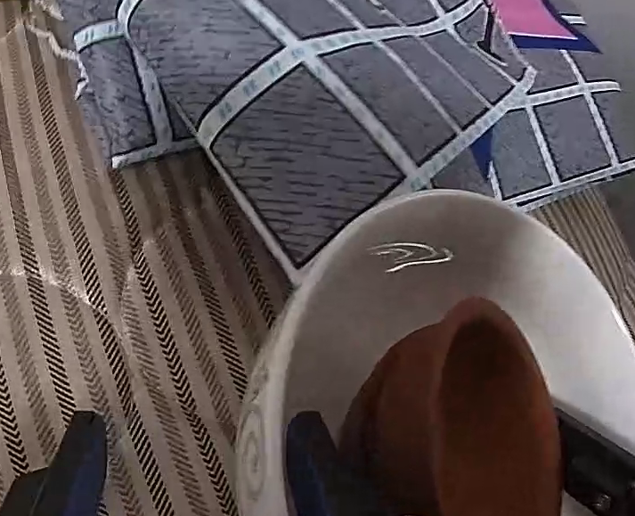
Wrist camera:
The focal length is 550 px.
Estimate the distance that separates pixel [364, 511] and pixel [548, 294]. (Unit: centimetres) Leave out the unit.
9.4

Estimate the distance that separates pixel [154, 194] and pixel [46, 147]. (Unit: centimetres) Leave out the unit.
3.8

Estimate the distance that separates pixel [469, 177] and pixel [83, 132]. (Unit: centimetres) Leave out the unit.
14.9

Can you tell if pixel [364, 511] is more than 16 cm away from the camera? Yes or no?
no

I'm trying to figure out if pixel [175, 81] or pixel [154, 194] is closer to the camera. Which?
pixel [175, 81]

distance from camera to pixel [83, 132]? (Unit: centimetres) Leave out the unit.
16.3

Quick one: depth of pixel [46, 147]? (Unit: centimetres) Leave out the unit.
15.4

